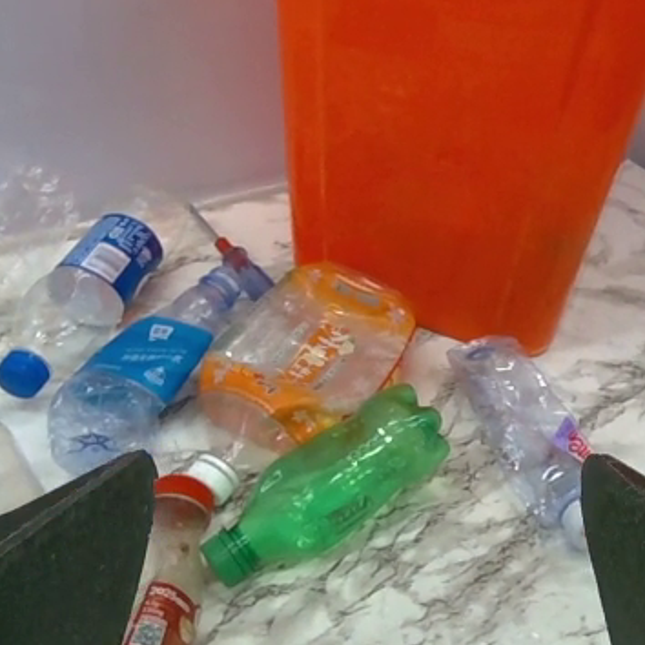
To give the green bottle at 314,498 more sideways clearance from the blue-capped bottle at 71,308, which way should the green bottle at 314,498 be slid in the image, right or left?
right
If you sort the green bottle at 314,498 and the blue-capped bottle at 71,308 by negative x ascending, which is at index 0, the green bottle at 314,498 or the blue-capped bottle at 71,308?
the green bottle
